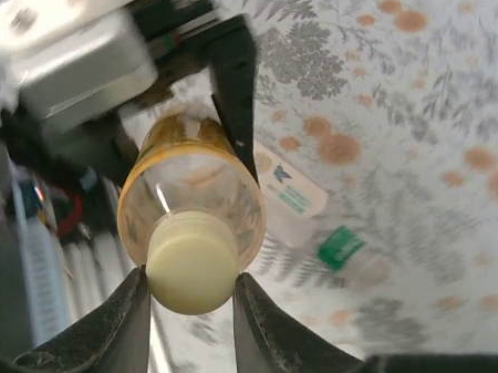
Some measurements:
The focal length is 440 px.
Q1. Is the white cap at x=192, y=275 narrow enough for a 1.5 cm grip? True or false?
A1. False

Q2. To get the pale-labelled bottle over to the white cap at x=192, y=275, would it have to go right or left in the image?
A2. Left

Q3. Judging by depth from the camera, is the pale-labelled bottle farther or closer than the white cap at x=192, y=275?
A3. Farther

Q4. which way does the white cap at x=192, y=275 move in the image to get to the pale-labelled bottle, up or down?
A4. Up

